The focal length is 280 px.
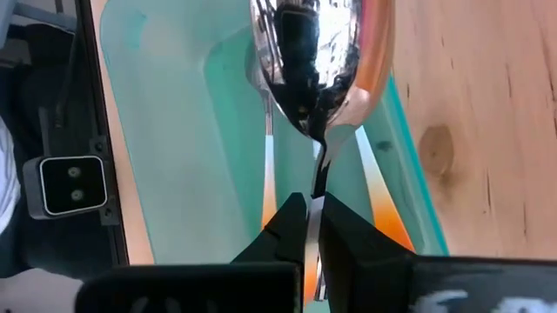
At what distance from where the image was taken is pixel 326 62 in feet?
0.250

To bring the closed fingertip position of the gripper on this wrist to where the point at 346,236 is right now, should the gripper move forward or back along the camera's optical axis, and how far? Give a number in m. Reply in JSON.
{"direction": "back", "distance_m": 0.040}

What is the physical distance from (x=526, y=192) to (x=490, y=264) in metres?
0.124

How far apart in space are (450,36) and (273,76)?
106mm

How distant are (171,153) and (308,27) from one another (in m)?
0.174

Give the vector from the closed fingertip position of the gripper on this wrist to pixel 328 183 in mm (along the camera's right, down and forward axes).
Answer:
(15, -3, 54)

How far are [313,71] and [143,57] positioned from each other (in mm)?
199

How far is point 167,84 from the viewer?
215 millimetres

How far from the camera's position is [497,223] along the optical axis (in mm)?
132

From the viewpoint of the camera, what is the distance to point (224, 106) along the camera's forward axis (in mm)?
194

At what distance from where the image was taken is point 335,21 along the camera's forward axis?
0.238 ft

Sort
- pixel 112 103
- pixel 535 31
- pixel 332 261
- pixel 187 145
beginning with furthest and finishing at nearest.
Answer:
pixel 112 103
pixel 187 145
pixel 535 31
pixel 332 261

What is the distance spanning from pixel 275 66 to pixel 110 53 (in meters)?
0.228

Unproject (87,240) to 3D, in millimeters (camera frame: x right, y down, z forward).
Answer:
(-186, 79, 265)

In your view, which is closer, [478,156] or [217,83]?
[478,156]

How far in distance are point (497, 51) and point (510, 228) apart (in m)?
0.082

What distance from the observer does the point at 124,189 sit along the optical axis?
9.63 inches

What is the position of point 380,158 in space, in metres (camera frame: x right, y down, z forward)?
(0.052, 0.001, 0.152)

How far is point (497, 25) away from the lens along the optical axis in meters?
0.127

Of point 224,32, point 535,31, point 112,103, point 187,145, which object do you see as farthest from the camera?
point 112,103

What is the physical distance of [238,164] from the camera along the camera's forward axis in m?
0.192

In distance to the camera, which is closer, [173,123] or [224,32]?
[224,32]

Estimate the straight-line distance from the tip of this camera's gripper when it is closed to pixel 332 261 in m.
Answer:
0.034

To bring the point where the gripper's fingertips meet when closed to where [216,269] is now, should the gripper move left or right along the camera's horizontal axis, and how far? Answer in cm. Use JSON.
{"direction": "left", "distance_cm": 1.9}

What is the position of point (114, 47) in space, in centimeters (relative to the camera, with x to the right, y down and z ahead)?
(-14.4, -9.4, 23.8)

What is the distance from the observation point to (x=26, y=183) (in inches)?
8.25

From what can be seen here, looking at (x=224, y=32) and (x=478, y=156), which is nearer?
(x=478, y=156)
